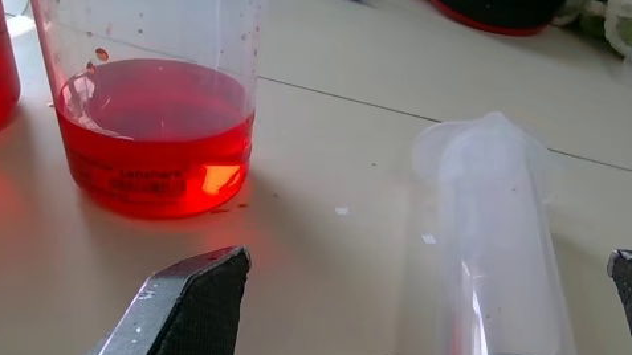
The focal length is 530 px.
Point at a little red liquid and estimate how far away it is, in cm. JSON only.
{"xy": [188, 163], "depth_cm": 17.4}
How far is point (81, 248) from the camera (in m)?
0.169
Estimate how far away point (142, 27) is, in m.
0.151
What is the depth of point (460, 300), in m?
0.131
